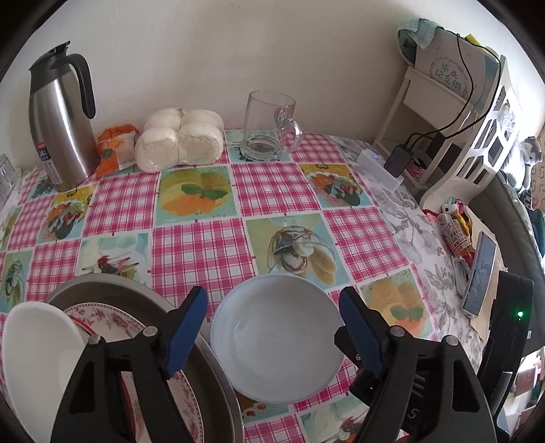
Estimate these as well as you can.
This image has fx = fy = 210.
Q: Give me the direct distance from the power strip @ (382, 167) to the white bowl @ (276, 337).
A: about 40.5 centimeters
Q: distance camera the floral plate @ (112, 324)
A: about 13.2 centimeters
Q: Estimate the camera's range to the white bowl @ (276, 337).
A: about 17.9 centimeters
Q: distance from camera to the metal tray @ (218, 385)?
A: about 11.5 centimeters
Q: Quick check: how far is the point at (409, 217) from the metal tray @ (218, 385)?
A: about 43.5 centimeters
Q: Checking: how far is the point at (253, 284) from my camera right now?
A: about 17.7 centimeters
